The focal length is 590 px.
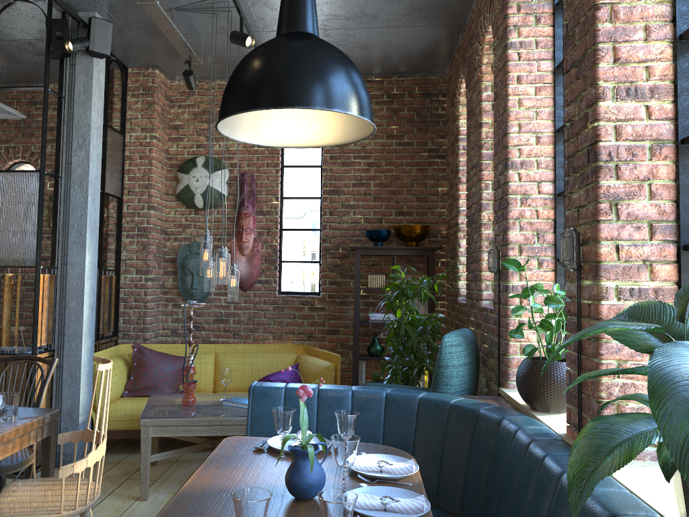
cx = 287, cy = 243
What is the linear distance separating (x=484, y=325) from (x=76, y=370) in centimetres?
282

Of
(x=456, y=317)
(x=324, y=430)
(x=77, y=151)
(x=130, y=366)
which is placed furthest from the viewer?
(x=130, y=366)

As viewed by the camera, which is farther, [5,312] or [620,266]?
[5,312]

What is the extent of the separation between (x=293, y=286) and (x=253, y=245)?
56 centimetres

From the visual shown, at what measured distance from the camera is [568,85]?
7.30 ft

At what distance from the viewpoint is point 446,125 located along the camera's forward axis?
5.51 meters

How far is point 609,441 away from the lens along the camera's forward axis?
1275 millimetres

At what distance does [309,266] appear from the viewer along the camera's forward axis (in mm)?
5730

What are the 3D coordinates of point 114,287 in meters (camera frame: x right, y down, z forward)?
(-1.57, 0.40, 5.36)

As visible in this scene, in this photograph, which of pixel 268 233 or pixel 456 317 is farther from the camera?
pixel 268 233

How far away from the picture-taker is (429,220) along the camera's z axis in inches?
216

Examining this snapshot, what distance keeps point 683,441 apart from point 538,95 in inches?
97.6

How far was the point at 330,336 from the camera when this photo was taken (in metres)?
5.54

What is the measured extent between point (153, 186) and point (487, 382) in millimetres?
3386

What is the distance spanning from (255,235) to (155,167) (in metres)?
1.12

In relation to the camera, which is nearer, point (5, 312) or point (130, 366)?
point (5, 312)

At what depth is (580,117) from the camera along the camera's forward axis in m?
2.10

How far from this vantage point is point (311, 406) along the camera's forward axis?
298 centimetres

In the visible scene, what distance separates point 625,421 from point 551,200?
202 centimetres

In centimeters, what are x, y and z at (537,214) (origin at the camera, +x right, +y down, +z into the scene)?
(132, -15, 314)

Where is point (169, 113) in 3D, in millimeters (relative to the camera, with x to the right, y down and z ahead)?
(-1173, -1283, 5865)

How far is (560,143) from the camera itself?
10.3 ft

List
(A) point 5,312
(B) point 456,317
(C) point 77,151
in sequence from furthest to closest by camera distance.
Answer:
(B) point 456,317, (C) point 77,151, (A) point 5,312
